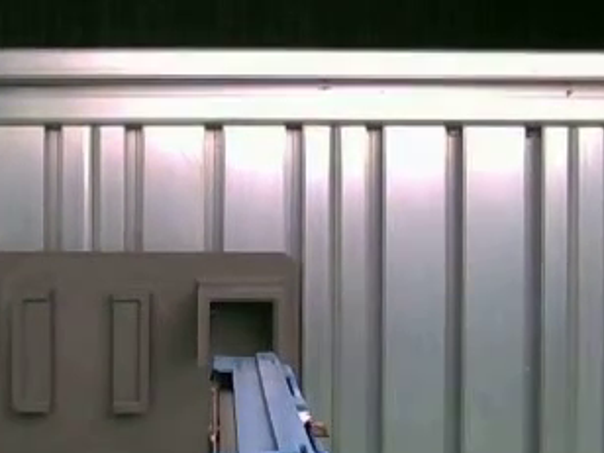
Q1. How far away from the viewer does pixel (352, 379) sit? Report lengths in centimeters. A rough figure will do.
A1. Roughly 39 centimeters from the viewpoint.

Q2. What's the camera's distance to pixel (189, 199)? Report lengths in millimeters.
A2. Estimated at 379 millimeters.

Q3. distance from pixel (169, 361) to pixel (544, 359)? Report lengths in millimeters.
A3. 186 millimeters

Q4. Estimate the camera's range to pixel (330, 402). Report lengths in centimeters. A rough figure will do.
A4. Depth: 39 centimeters.

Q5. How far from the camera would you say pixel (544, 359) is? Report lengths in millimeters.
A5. I'd say 400 millimeters.

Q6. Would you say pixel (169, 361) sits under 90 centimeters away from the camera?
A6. yes

